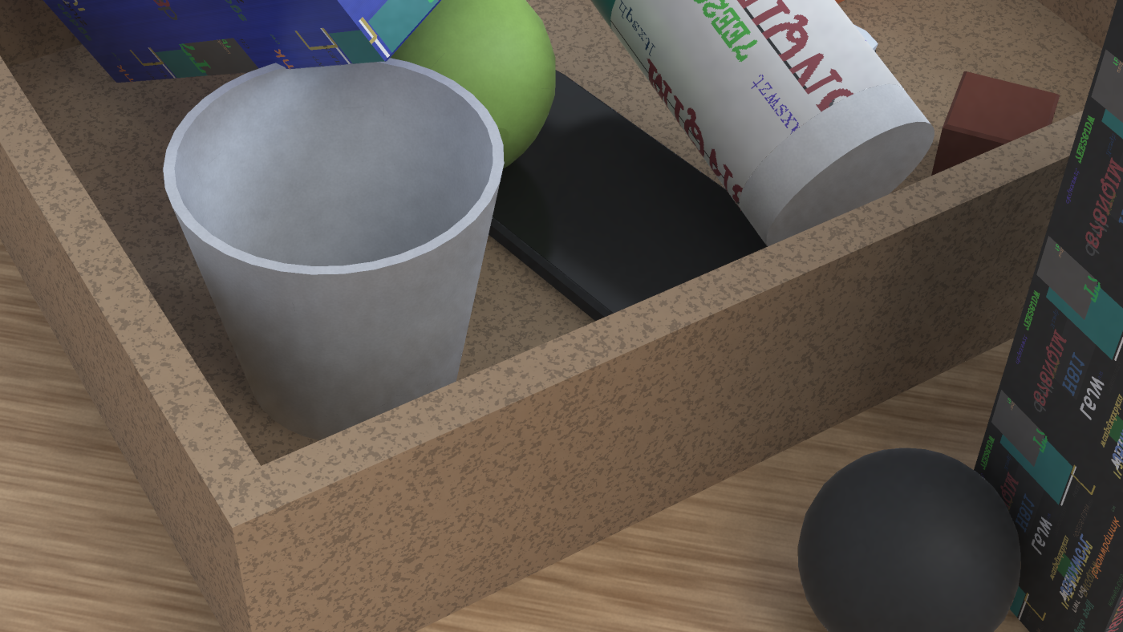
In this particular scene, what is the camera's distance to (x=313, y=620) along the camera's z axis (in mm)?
432

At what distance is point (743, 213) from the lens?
0.56m

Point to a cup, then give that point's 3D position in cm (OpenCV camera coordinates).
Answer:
(337, 204), at (-6.8, -3.4, 52.4)

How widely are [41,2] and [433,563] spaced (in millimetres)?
287

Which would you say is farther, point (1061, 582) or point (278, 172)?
point (278, 172)

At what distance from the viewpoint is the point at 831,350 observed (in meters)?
0.49

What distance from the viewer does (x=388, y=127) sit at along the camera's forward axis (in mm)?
507

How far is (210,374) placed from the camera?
52.0 cm

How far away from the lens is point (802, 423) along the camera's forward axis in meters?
0.50

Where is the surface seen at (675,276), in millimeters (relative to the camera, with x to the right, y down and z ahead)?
(36, -13, 543)

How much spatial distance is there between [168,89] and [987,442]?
322mm

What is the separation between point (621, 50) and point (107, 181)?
0.19 metres

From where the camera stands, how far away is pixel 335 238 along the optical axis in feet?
1.74

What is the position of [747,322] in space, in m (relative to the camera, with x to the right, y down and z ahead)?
(0.049, 0.002, 0.453)

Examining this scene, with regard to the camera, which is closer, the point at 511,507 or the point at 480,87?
the point at 511,507

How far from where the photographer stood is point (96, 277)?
0.45 meters

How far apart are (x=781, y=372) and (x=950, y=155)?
0.427ft

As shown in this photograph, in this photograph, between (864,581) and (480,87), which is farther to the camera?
(480,87)
